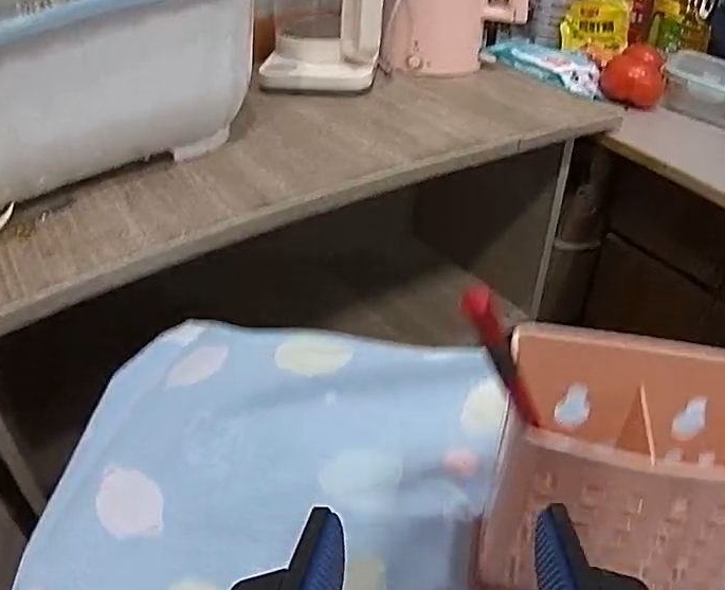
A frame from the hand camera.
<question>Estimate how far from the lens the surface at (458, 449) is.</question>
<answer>37.9 centimetres</answer>
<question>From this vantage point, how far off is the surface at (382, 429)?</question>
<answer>39.4 centimetres</answer>
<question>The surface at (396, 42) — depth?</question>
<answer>82.3 centimetres</answer>
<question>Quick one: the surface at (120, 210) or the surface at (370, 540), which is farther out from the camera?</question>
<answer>The surface at (120, 210)</answer>
